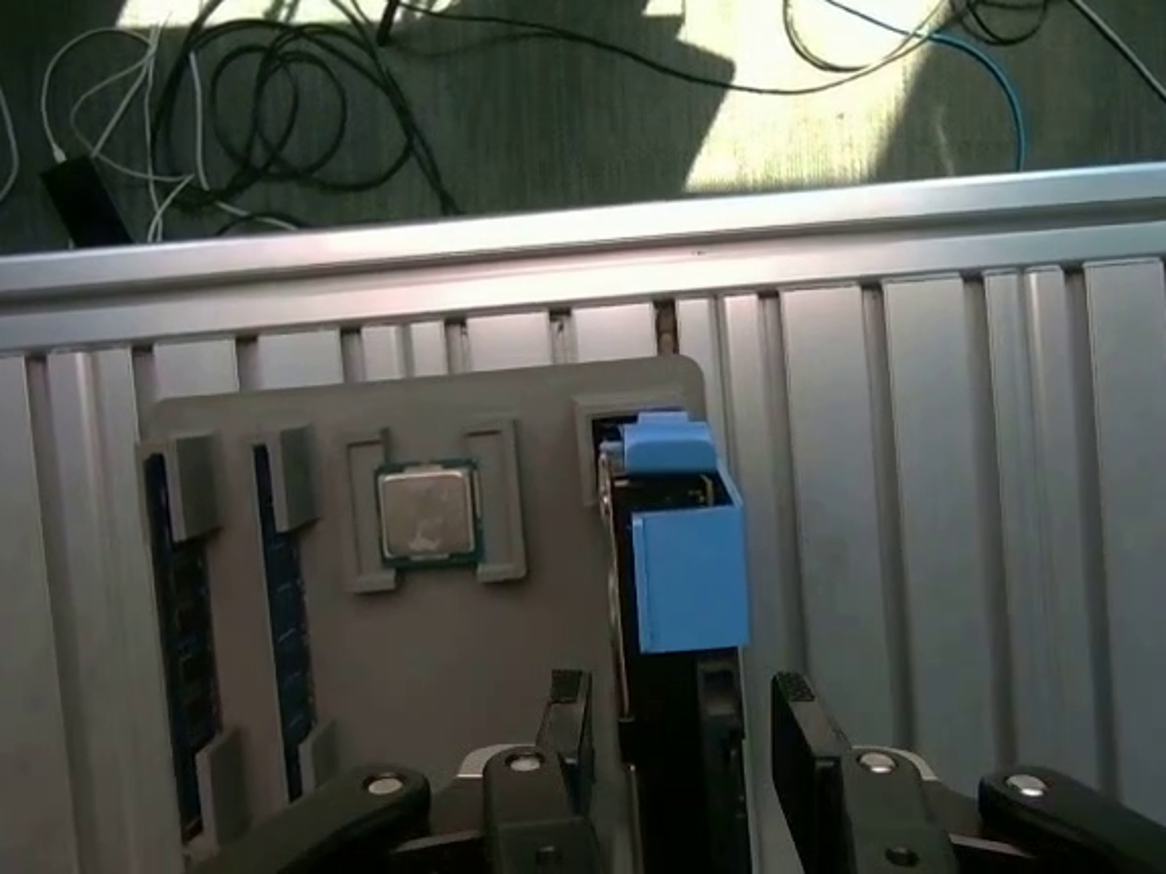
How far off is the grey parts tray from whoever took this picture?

29.7 centimeters

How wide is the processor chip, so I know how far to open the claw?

3.4 centimeters

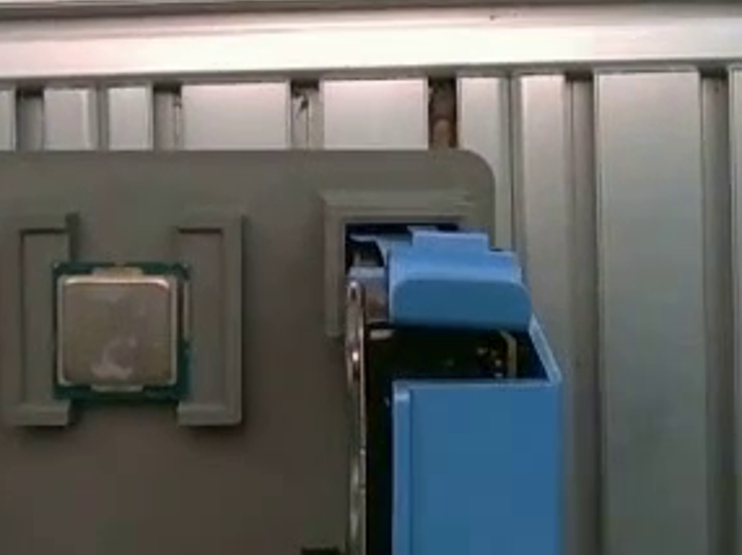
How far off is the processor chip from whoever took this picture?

27.7 centimeters

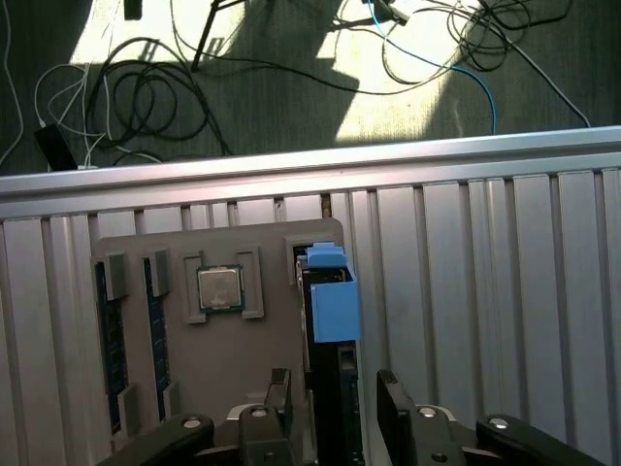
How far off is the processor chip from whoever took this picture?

30.7 centimeters

